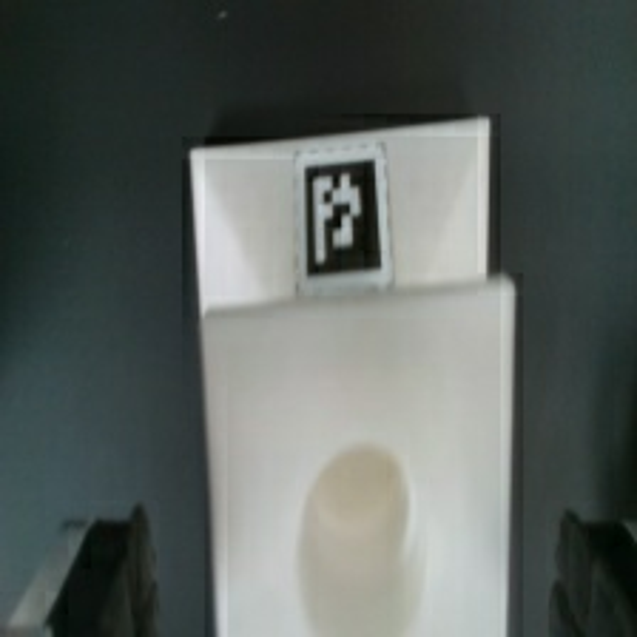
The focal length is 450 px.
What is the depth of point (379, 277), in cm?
12.0
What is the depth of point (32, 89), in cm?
13.5
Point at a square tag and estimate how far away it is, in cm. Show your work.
Pixel: (342, 194)
Edges: (297, 221), (385, 216)
Span in the image = √((385 - 297)² + (221 - 216)²) = 88 px
Actual span ≈ 2.4 cm
Depth = focal length · actual span / span in the image = 450 · 2.4 / 88 = 12.3 cm
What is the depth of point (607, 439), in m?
0.152
